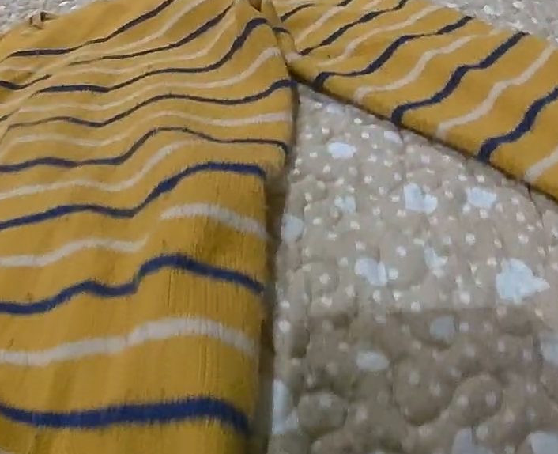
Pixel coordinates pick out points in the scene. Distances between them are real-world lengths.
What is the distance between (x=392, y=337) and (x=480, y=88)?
143mm

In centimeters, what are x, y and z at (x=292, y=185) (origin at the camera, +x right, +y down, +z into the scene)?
(0.6, -1.7, 19.9)

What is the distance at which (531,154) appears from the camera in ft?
0.608

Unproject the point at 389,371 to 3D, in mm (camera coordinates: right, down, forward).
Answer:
(34, 40, 137)

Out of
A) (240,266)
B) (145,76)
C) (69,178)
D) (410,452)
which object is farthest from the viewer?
(145,76)

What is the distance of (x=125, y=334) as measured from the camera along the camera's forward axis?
134mm

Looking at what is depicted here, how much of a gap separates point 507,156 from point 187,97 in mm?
150

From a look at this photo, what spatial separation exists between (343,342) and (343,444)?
33mm

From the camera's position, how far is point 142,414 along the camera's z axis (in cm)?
11.5

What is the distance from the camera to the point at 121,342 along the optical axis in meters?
0.132

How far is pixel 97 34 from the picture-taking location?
1.059 ft

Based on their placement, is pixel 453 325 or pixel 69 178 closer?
pixel 453 325

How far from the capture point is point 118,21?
1.058 feet

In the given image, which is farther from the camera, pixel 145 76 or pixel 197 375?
pixel 145 76

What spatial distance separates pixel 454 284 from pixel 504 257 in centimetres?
2.4

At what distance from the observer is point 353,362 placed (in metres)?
0.141

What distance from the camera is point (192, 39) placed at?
28.9 centimetres

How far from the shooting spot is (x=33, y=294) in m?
0.152

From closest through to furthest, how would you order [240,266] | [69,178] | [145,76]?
1. [240,266]
2. [69,178]
3. [145,76]

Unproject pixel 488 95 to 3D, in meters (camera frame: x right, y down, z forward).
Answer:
(0.104, -0.067, 0.216)

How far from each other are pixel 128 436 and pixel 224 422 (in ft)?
0.083
